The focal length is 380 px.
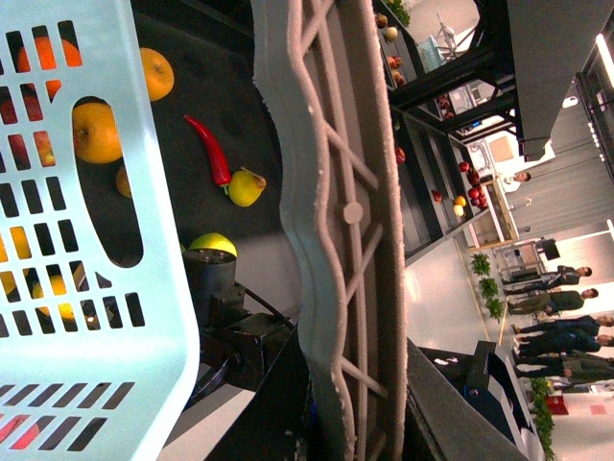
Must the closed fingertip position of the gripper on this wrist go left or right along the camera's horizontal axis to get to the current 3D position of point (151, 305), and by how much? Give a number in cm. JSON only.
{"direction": "left", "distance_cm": 10.3}

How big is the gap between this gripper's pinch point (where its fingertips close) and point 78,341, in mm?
208

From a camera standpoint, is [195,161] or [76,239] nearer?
[76,239]

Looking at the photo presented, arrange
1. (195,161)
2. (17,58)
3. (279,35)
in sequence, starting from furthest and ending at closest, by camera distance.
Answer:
(195,161), (17,58), (279,35)

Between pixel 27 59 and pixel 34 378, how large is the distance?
0.189 meters

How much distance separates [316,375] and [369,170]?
0.037 meters

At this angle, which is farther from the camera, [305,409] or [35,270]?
[35,270]

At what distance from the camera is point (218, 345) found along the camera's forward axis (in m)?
0.353

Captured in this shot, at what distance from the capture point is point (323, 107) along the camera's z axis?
66 mm

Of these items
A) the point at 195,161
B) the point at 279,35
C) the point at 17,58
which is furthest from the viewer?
the point at 195,161

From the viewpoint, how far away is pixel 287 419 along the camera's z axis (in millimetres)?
63

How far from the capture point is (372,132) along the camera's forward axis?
2.63 inches

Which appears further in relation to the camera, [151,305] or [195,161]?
[195,161]

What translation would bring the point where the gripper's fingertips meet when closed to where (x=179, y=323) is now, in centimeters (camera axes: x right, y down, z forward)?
(-8.6, 3.3, 13.1)

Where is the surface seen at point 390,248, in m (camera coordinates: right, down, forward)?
(0.015, 0.002, 0.067)

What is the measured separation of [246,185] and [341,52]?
2.182 ft

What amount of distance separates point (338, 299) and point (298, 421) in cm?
2.1

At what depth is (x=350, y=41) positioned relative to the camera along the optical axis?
0.066 m

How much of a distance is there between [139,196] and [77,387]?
0.119 metres

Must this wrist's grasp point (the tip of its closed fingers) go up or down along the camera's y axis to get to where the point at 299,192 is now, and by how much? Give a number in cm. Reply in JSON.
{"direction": "up", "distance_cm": 2.9}

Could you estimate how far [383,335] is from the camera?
0.068 m

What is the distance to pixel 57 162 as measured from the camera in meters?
0.223

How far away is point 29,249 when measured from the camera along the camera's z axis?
236 mm

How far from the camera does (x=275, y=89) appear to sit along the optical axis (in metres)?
0.066

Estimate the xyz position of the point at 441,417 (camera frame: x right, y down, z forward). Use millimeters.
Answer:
(23, 32, 65)

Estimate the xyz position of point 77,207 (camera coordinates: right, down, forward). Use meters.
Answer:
(-0.139, -0.016, 0.230)

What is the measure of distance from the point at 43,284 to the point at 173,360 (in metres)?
0.096
